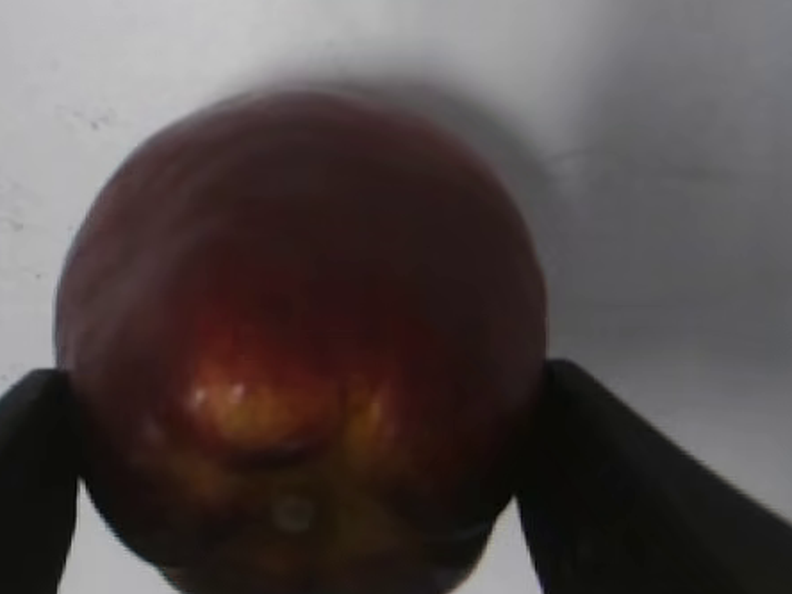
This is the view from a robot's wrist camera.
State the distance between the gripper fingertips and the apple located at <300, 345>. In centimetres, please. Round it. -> 3 centimetres.
